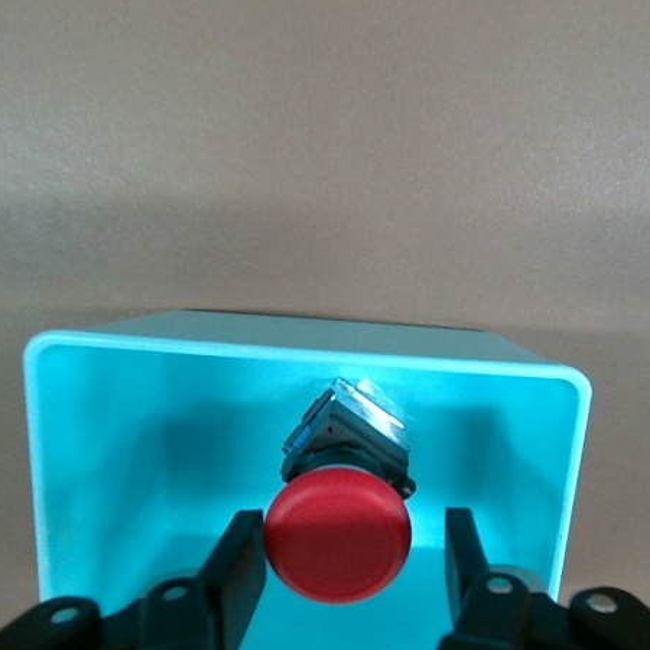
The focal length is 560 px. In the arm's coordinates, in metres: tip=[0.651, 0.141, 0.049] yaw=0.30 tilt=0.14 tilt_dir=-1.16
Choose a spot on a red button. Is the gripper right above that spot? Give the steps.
Red button: pixel (337, 536)
Where the gripper would land: (355, 538)
Gap right in the picture ~ -0.004 m
Gap up in the picture ~ 0.014 m
Picture right, in the arm's axes = (cos(yaw), sin(yaw)) = (cos(0.30), sin(0.30)) = (0.955, 0.296)
Picture up, in the arm's axes = (-sin(yaw), cos(yaw)) = (-0.296, 0.955)
Move = gap right * picture right + gap up * picture up = -0.004 * (0.955, 0.296) + 0.014 * (-0.296, 0.955) = (-0.008, 0.012) m
Target = tip + move = (0.651, 0.141) + (-0.008, 0.012) = (0.643, 0.153) m
Length of the move = sqrt((-0.008)**2 + 0.012**2) = 0.014 m
Lined up (within 0.02 m)? 0.014 < 0.02, so yes
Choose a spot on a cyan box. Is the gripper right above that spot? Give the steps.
Cyan box: pixel (75, 451)
Where the gripper would land: (355, 538)
Gap right in the picture ~ -0.079 m
Gap up in the picture ~ 0.029 m
Picture right, in the arm's axes = (cos(yaw), sin(yaw)) = (cos(0.30), sin(0.30)) = (0.955, 0.296)
Picture up, in the arm's axes = (-sin(yaw), cos(yaw)) = (-0.296, 0.955)
Move = gap right * picture right + gap up * picture up = -0.079 * (0.955, 0.296) + 0.029 * (-0.296, 0.955) = (-0.084, 0.004) m
Target = tip + move = (0.651, 0.141) + (-0.084, 0.004) = (0.567, 0.145) m
Length of the move = sqrt((-0.084)**2 + 0.004**2) = 0.084 m
Lined up (within 0.02 m)? 0.084 >= 0.02, so no
